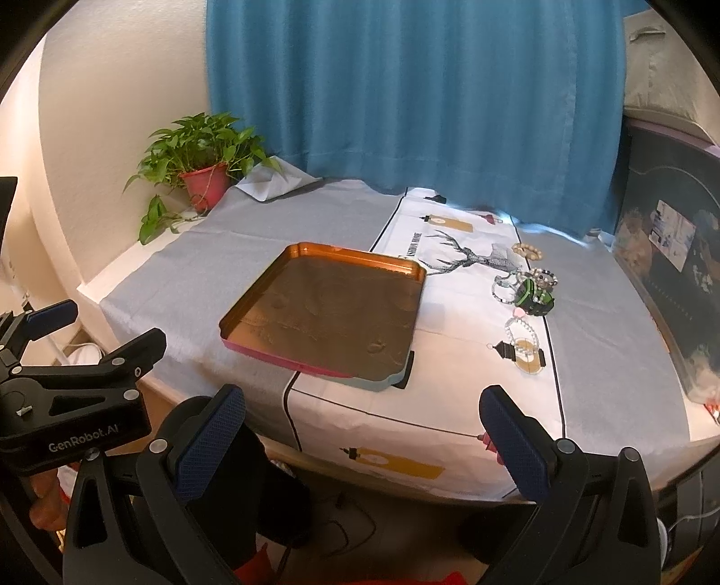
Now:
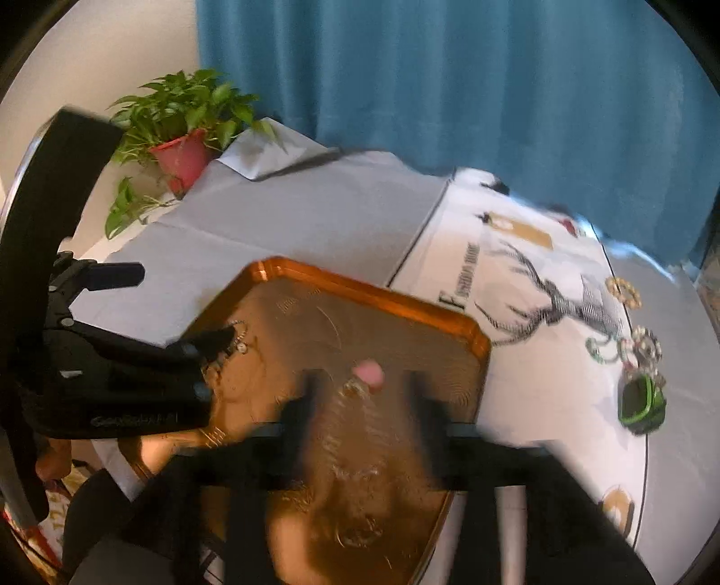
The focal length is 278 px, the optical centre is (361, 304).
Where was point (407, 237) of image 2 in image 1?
[376, 231]
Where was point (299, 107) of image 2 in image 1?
[294, 147]
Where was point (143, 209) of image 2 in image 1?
[171, 223]
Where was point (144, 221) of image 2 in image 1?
[175, 230]
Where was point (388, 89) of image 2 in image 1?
[358, 133]
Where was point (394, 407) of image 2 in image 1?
[380, 299]
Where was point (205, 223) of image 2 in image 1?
[238, 229]
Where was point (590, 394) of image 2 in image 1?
[492, 296]
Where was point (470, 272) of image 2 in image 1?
[415, 246]
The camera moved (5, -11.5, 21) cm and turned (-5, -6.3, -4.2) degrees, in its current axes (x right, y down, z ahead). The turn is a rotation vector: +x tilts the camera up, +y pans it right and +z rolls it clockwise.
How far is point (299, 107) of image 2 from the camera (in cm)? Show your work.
In image 1: (294, 147)
Lens distortion: too large to triangulate
Depth ~ 49.4 cm
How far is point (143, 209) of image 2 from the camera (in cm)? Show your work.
In image 1: (171, 223)
Lens distortion: too large to triangulate
Depth ~ 48.5 cm
